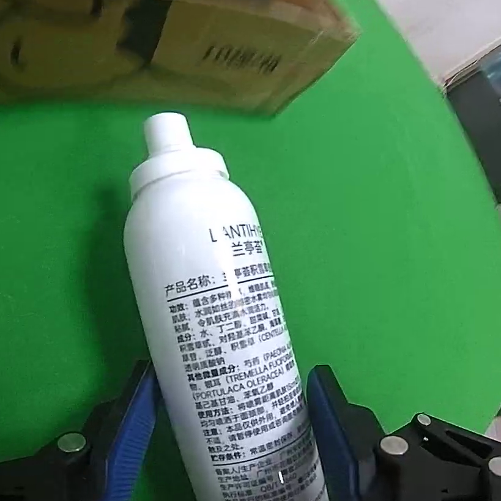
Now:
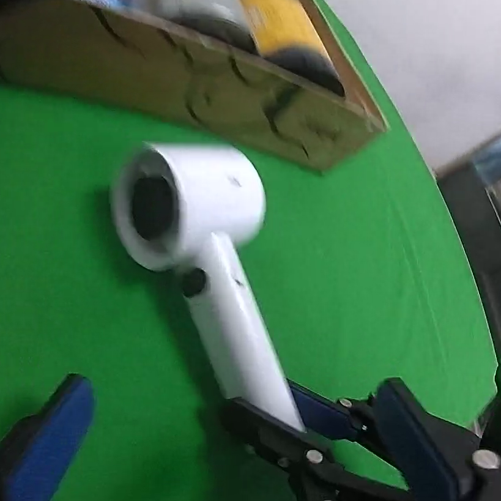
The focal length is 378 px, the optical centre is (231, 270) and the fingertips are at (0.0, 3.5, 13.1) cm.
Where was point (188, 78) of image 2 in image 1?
out of view
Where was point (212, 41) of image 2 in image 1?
out of view
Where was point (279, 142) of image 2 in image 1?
[175, 87]
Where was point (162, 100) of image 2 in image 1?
out of view
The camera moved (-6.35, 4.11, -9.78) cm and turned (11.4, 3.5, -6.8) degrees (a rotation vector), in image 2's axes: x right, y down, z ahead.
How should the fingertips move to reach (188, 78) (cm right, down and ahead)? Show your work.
Same point in image 1: out of view, so can't triangulate
Estimated depth ≈ 19.6 cm
Right of the camera ≈ -2.5 cm
Down from the camera ≈ -11.0 cm
From the fingertips = (right, down, depth) − fingertips = (-2.5, -11.0, 19.6) − (0.0, 3.5, 13.1) = (-2.5, -14.5, 6.5) cm
If I closed now, would that point be between the fingertips? no
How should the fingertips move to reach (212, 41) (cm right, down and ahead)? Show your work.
Same point in image 1: out of view, so can't triangulate
Estimated depth ≈ 17.5 cm
Right of the camera ≈ -1.0 cm
Down from the camera ≈ -12.2 cm
From the fingertips = (right, down, depth) − fingertips = (-1.0, -12.2, 17.5) − (0.0, 3.5, 13.1) = (-1.0, -15.7, 4.4) cm
If I closed now, would that point be between the fingertips? no
